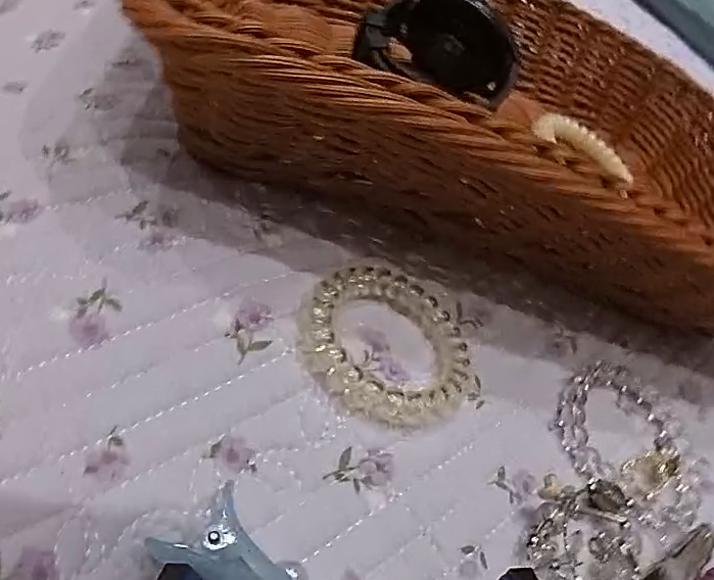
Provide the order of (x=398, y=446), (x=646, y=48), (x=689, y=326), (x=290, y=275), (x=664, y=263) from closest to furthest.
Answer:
(x=398, y=446)
(x=290, y=275)
(x=664, y=263)
(x=689, y=326)
(x=646, y=48)

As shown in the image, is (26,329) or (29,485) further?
(26,329)

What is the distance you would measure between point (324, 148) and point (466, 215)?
0.05 m

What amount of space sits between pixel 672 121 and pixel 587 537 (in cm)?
26.3

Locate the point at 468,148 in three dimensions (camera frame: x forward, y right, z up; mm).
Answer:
(153, 27, 36)

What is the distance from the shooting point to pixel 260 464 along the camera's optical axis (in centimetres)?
13.4

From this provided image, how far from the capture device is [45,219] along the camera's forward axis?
0.495 feet

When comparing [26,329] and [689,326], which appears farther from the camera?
[689,326]

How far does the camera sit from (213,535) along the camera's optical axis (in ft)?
0.39

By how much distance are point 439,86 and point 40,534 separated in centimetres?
21.7

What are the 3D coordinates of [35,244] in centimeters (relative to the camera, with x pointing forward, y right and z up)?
(14.5, -8.0, 1.4)

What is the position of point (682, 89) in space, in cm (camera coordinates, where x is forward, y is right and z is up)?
(31.8, 18.4, 12.4)

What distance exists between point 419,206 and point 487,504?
0.10m

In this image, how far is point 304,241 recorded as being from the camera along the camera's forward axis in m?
0.19

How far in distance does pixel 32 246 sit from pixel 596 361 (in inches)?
7.24

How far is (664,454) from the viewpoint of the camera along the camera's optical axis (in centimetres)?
19.6

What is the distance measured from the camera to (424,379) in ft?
0.56

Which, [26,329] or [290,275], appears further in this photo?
[290,275]

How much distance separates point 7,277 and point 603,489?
0.575 ft

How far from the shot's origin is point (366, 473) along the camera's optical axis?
144 millimetres

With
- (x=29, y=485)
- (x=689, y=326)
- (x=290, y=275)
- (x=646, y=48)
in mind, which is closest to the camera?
(x=29, y=485)

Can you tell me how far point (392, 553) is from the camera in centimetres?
13.2

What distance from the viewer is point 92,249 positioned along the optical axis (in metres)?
0.15
